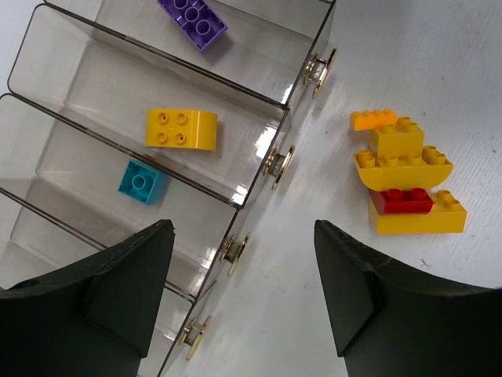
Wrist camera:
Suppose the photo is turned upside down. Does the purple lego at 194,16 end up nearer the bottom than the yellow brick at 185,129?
Yes
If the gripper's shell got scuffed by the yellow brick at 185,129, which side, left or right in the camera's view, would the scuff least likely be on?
Right
